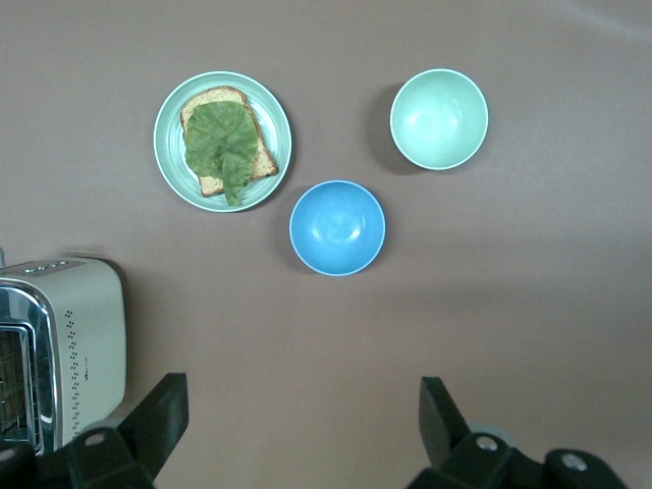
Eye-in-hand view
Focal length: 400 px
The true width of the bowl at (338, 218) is 14 centimetres.
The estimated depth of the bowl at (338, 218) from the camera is 60 centimetres.
